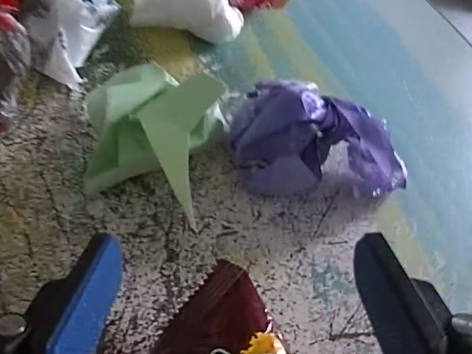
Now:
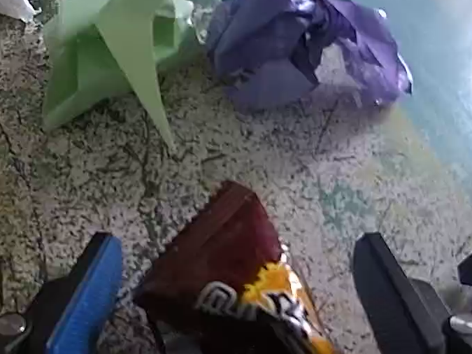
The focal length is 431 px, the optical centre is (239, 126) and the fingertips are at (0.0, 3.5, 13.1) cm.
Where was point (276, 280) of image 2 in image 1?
[263, 346]
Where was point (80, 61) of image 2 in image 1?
[121, 142]
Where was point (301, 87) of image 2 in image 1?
[307, 180]
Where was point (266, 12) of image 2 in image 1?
[284, 118]
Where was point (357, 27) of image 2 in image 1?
[361, 134]
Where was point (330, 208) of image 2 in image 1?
[320, 285]
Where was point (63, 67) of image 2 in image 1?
[106, 144]
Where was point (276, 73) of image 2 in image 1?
[287, 166]
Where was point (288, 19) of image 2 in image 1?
[301, 125]
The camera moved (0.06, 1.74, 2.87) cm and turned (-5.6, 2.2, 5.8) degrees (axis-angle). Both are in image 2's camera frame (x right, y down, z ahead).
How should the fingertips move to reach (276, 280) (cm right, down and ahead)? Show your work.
Match in image 1: (263, 346)
Lens distortion: too large to triangulate
Depth: about 9.3 cm
Right of the camera: about 0.8 cm
Down from the camera: about 3.5 cm
From the fingertips = (right, down, depth) - fingertips = (0.8, 3.5, 9.3) - (0.0, 3.5, 13.1) = (0.8, 0.0, -3.8) cm
Between the fingers? maybe
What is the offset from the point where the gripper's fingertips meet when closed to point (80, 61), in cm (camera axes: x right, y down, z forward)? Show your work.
Match in image 1: (121, 142)
Lens distortion: too large to triangulate
Depth: about 13.9 cm
Right of the camera: about -5.4 cm
Down from the camera: about -2.2 cm
From the fingertips = (right, down, depth) - fingertips = (-5.4, -2.2, 13.9) - (0.0, 3.5, 13.1) = (-5.4, -5.7, 0.8) cm
Between the fingers? no
